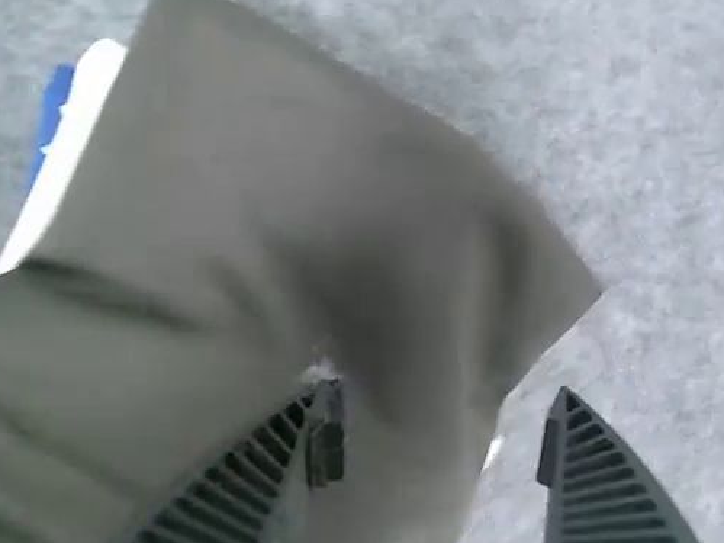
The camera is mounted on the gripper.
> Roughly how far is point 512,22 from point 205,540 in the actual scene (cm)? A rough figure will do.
28
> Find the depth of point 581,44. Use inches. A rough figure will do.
12
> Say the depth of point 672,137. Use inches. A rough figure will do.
13
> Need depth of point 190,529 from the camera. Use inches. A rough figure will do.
4
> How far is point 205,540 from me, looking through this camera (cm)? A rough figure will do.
9
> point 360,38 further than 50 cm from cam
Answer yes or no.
No
